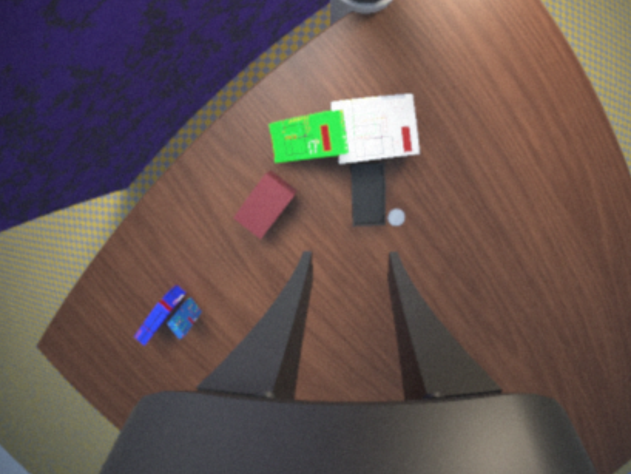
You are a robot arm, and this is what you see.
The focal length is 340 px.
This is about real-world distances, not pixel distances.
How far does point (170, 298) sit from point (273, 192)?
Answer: about 22.3 centimetres
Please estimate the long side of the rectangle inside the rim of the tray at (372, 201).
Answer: about 7.8 centimetres
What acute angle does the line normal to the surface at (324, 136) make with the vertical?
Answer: about 31°
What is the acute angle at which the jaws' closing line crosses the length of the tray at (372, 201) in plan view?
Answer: about 88°
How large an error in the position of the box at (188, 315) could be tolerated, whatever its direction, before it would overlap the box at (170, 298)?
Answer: about 0.8 centimetres
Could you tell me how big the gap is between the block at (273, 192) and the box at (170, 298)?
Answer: about 16.2 centimetres
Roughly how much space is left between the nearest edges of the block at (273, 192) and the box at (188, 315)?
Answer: about 16.3 centimetres
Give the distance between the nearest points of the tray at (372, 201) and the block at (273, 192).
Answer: about 7.2 centimetres
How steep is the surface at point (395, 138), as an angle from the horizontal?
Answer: about 0°
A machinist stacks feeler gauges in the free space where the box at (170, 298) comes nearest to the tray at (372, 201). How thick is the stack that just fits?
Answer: about 27.7 centimetres
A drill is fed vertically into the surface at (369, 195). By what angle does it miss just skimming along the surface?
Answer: about 90°
